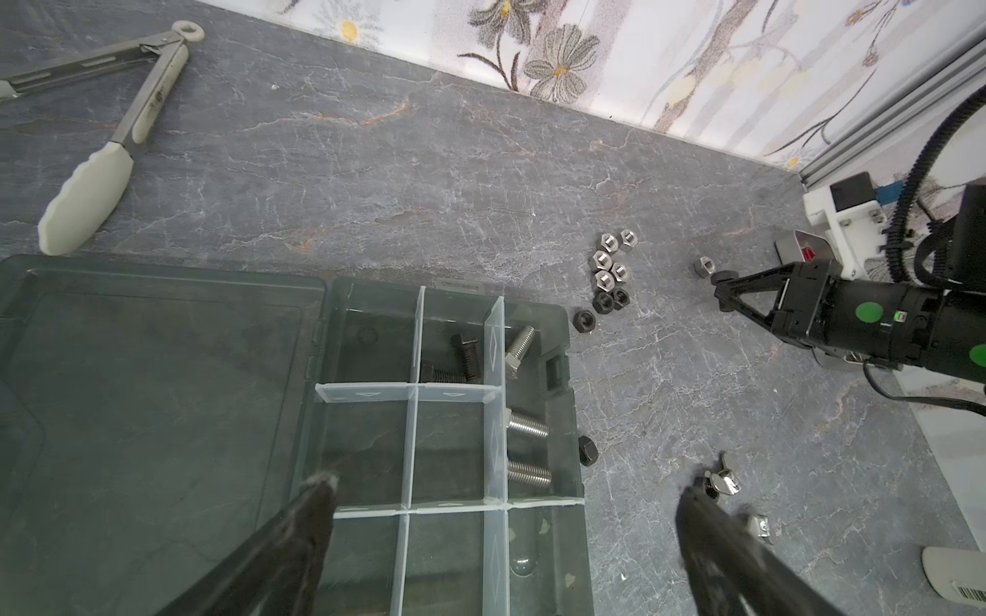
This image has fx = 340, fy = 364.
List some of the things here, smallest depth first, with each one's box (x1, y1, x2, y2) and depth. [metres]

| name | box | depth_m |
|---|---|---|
| clear plastic organizer box | [293, 278, 593, 616] | 0.270 |
| silver metal bolt | [507, 460, 552, 489] | 0.278 |
| silver metal bolt | [506, 407, 549, 439] | 0.292 |
| black metal bolt | [451, 334, 482, 383] | 0.301 |
| black hex nut | [578, 435, 599, 467] | 0.302 |
| silver metal bolt | [504, 326, 536, 379] | 0.316 |
| black hex nut | [573, 310, 596, 333] | 0.375 |
| black hex nut | [593, 291, 614, 315] | 0.391 |
| silver hex nut | [594, 270, 616, 292] | 0.400 |
| silver hex nut | [591, 250, 613, 271] | 0.412 |

